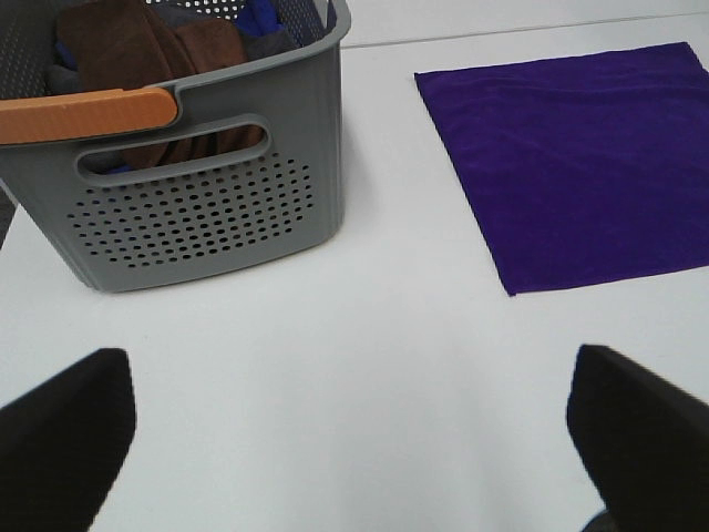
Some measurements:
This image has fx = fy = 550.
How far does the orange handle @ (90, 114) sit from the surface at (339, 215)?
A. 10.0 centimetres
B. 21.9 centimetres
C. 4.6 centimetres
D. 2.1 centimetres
B

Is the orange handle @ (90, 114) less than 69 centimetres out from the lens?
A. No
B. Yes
B

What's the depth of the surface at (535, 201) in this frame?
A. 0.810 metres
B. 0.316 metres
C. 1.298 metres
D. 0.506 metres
D

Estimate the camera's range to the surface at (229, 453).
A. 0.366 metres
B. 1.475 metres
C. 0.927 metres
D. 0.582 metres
A

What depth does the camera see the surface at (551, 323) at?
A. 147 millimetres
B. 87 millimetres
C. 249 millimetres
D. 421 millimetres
D

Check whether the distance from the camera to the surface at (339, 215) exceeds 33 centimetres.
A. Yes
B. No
A

